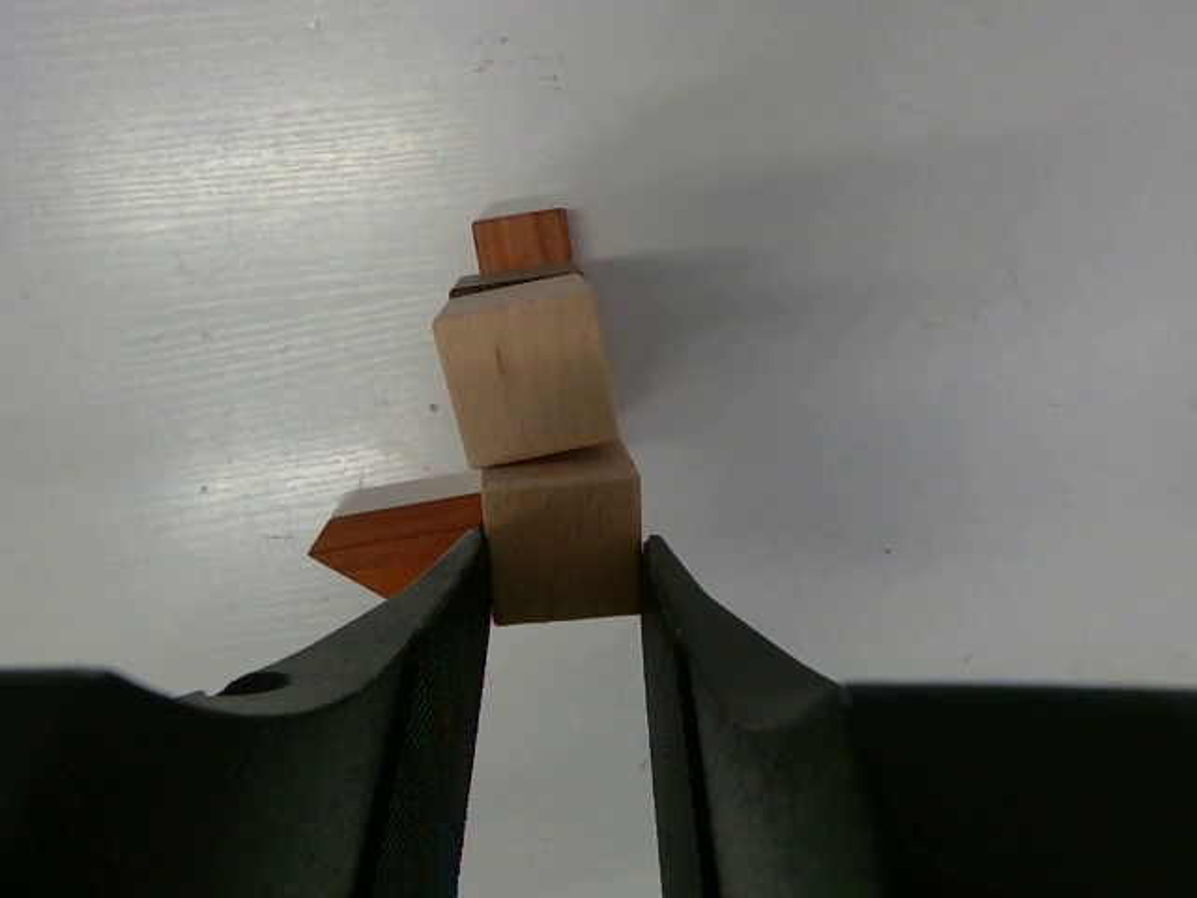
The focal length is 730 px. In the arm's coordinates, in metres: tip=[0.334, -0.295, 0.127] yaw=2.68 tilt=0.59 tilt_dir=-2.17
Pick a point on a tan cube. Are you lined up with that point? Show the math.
Tan cube: pixel (520, 350)
Spot straight below the gripper: (566, 540)
Offset right in the picture ≈ -0.008 m
Offset up in the picture ≈ 0.039 m
Picture right, in the arm's axes = (cos(yaw), sin(yaw)) = (cos(2.68), sin(2.68)) = (-0.895, 0.445)
Picture up, in the arm's axes = (-sin(yaw), cos(yaw)) = (-0.445, -0.895)
Move = offset right * picture right + offset up * picture up = -0.008 * (-0.895, 0.445) + 0.039 * (-0.445, -0.895) = (-0.010, -0.038) m
New position = tip + move = (0.334, -0.295) + (-0.010, -0.038) = (0.324, -0.333) m
Length of the move = sqrt((-0.010)^2 + (-0.038)^2) = 0.039 m
Lined up (within 0.02 m)? 0.039 >= 0.02, so no
